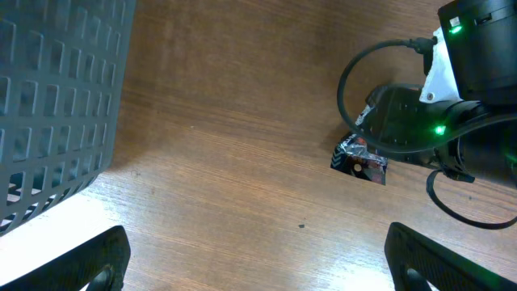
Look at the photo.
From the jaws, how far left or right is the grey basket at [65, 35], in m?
0.17m left

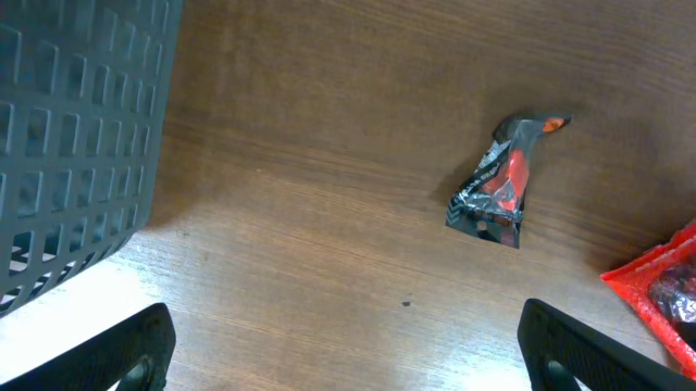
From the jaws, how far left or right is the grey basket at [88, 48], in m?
0.17m left

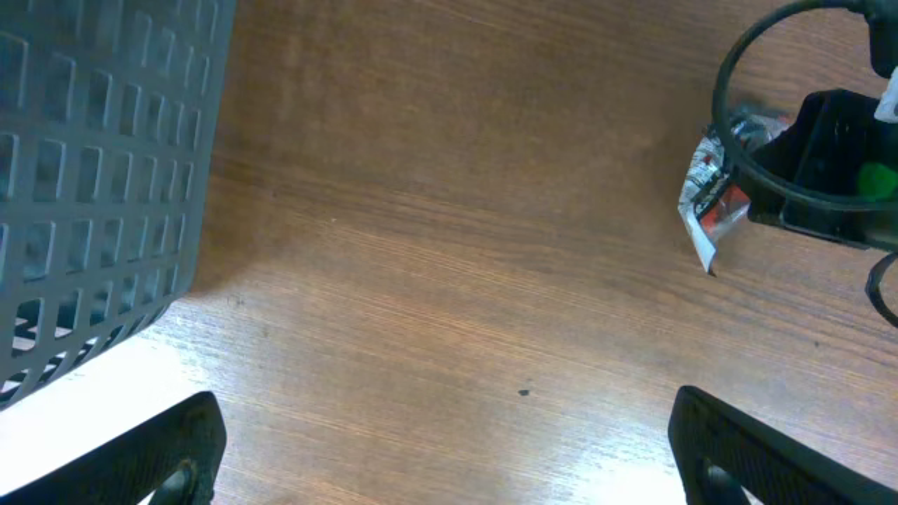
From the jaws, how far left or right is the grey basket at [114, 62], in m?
0.17m left

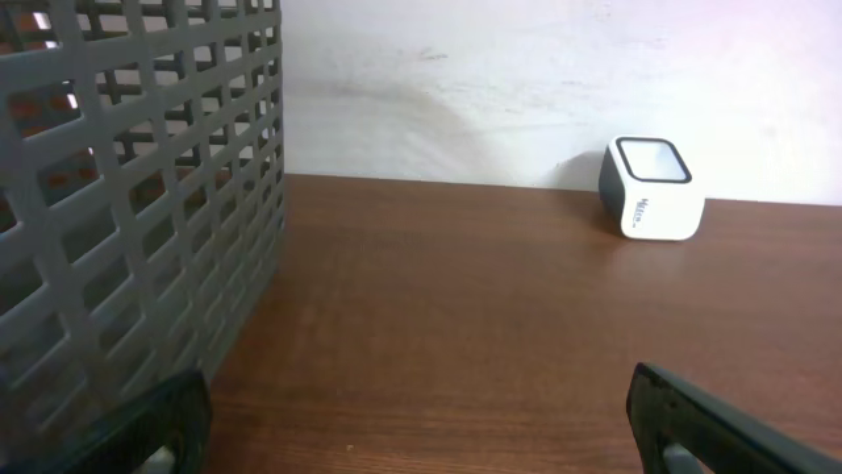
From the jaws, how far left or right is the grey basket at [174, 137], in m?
0.12m left

